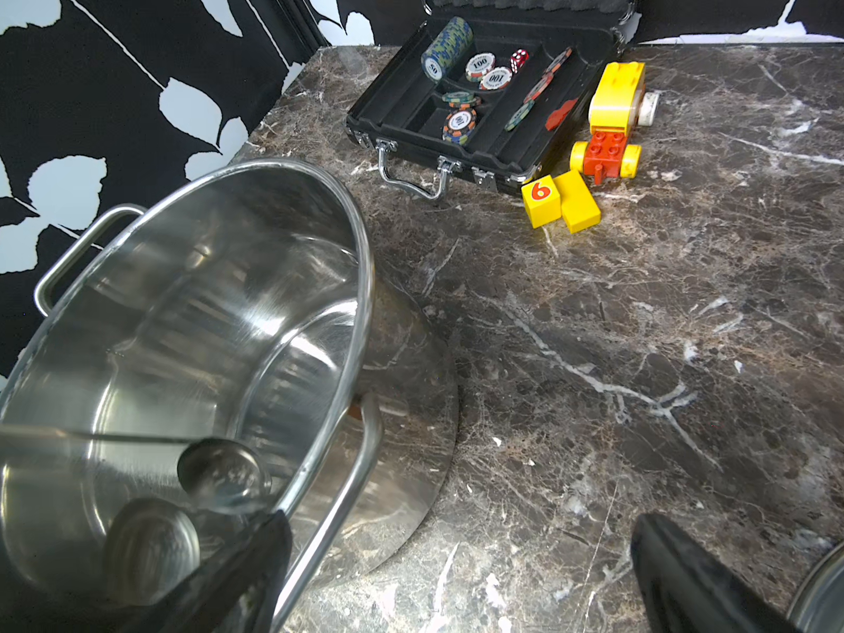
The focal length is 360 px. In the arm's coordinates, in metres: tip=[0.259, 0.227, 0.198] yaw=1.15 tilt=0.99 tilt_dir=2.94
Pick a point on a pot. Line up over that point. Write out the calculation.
Pot: pixel (201, 329)
Going straight down, the gripper lands at: (542, 530)
Gap right in the picture ≈ -0.263 m
Gap up in the picture ≈ 0.141 m
Picture right, in the arm's axes = (cos(yaw), sin(yaw)) = (cos(1.15), sin(1.15)) = (0.408, 0.913)
Picture up, in the arm's axes = (-sin(yaw), cos(yaw)) = (-0.913, 0.408)
Move = gap right × picture right + gap up × picture up = -0.263 × (0.408, 0.913) + 0.141 × (-0.913, 0.408) = (-0.236, -0.183) m
New position = tip + move = (0.259, 0.227) + (-0.236, -0.183) = (0.023, 0.044) m
Length of the move = √((-0.236)² + (-0.183)²) = 0.299 m
Lined up before the move (within 0.02 m)? 0.299 ≥ 0.02, so no
